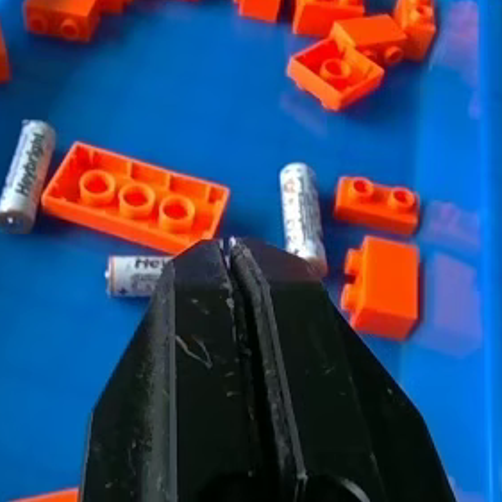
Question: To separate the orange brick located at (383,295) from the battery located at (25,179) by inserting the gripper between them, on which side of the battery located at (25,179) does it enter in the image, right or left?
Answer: right

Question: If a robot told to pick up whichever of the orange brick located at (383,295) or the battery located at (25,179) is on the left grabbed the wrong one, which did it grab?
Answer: the orange brick

